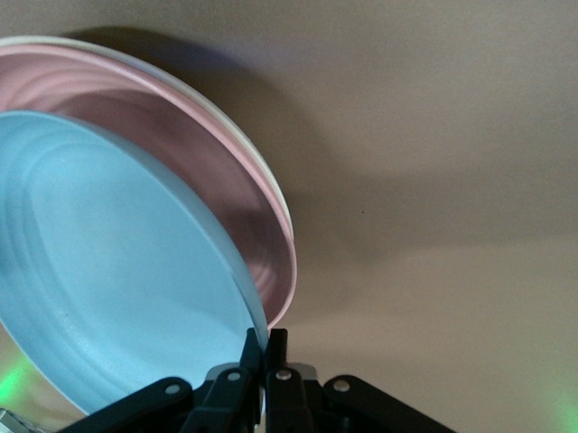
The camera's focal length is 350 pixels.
Quick one: depth of pixel (329, 227)?
Relative to the camera, pixel (329, 227) sits at a depth of 20.6 cm.
Does the photo show a blue plate? True or false?
True.
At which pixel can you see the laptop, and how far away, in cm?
I don't see a laptop.
Estimate depth: the pink plate at (198, 153).
The depth of the pink plate at (198, 153) is 16.9 cm.
